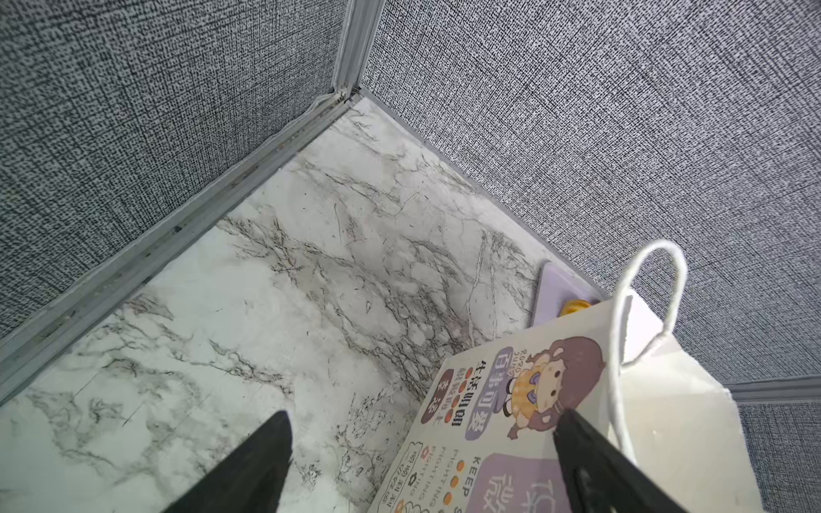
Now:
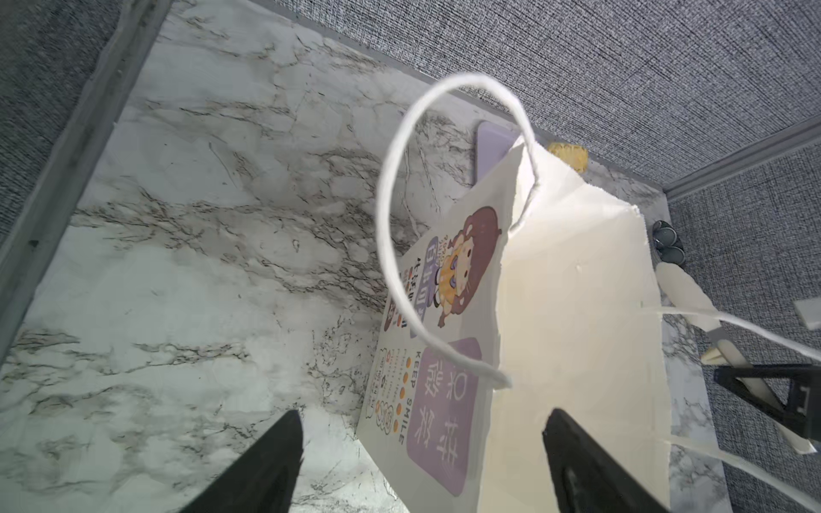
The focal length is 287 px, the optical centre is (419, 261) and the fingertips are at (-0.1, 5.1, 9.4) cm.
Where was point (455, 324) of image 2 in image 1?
[535, 441]
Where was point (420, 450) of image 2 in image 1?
out of view
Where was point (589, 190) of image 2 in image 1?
[682, 358]
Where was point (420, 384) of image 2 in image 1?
[476, 495]
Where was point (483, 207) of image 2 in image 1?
[579, 336]
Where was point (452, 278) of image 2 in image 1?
[531, 393]
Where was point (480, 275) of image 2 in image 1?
[578, 398]
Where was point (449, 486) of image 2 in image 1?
out of view
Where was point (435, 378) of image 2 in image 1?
[500, 494]
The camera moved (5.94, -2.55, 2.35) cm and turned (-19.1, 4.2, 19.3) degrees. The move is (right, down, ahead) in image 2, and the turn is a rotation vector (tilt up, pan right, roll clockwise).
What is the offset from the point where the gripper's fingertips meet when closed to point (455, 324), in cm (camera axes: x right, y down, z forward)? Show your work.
Match in image 1: (535, 441)
Lens distortion: small
Without the rotation = (535, 441) rotated by (19.1, -4.2, -19.3) degrees = (531, 289)
Parallax in x = 531 − 455 = 76 px
Pixels from centre = 531 − 419 = 112 px
Depth = (focal length × move right − pixels from centre × move ahead) / parallax = (287 × 5.94 − 112 × 2.35) / 76 = (1704.78 − 263.2) / 76 = 1441.58 / 76 = 19.0 cm
Right of the camera ≈ 2.3 cm
Down from the camera ≈ 3.9 cm
From the fingertips = (right, down, depth) − fingertips = (2.3, 3.9, 19.0) − (-0.1, 5.1, 9.4) = (2.4, -1.2, 9.6) cm
Would closing now pinch that exact spot? no
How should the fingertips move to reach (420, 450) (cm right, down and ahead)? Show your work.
Match in image 1: out of view, so can't triangulate
Estimated depth ≈ 17.8 cm
Right of the camera ≈ 0.0 cm
Down from the camera ≈ 11.0 cm
From the fingertips = (right, down, depth) − fingertips = (0.0, 11.0, 17.8) − (-0.1, 5.1, 9.4) = (0.1, 5.9, 8.4) cm
Would closing now pinch that exact spot? no
